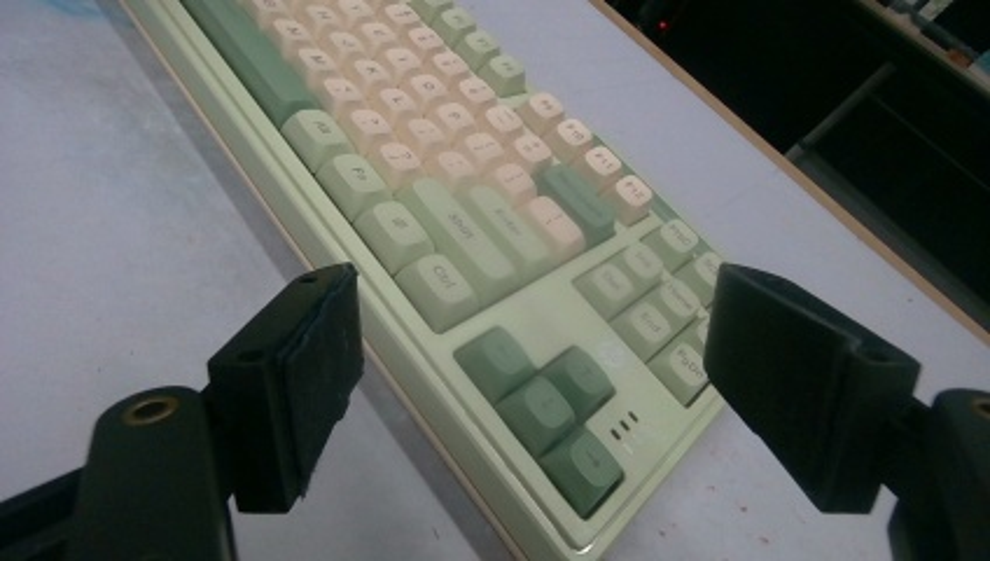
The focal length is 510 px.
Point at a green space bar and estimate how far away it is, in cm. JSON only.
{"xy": [269, 78], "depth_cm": 18.0}
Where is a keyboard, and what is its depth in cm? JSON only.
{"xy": [428, 169], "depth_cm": 18.8}
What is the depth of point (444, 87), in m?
0.216
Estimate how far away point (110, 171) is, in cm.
16.3
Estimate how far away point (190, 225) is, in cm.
16.3
